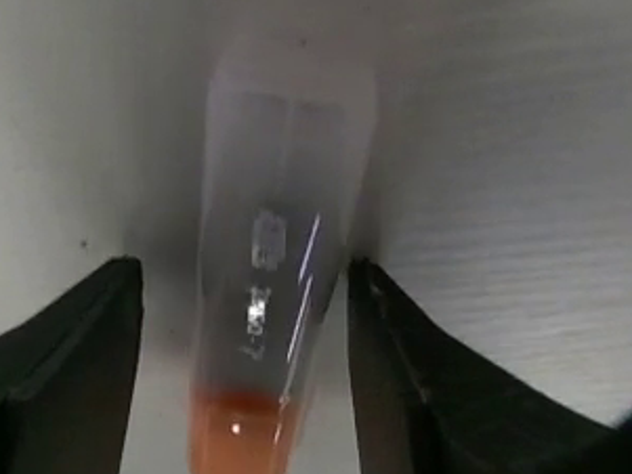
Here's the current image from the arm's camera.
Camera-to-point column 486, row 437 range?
That's 7.3 cm.
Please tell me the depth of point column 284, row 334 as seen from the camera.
I'd say 15.0 cm.
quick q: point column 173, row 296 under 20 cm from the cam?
Yes.
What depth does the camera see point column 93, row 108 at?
The camera is 12.4 cm from point column 93, row 108.
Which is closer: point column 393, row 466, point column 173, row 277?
Point column 393, row 466 is closest.
